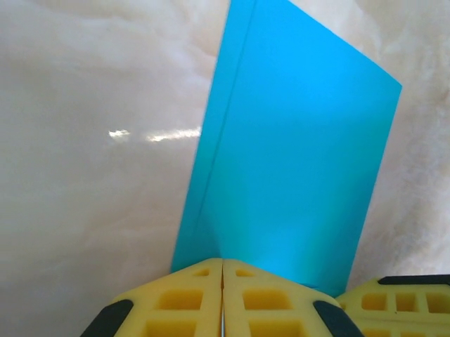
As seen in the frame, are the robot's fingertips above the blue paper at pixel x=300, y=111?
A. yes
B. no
B.
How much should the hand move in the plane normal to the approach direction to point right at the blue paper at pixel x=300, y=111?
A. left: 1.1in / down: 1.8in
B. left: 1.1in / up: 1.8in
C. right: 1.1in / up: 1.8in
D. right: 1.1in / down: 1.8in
C.
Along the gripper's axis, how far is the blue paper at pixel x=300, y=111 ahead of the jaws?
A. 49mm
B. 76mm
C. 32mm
C.
